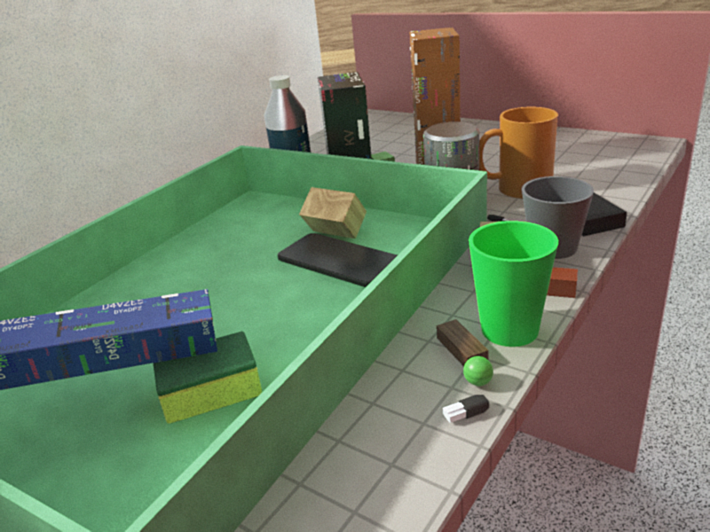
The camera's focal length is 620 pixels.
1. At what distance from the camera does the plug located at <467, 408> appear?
50.7 cm
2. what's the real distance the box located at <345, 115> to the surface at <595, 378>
83.3 cm
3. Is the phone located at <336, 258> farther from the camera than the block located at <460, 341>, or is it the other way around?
the phone
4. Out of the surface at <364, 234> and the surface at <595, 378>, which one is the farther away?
the surface at <595, 378>
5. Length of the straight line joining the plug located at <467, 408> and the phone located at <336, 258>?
29.8 cm
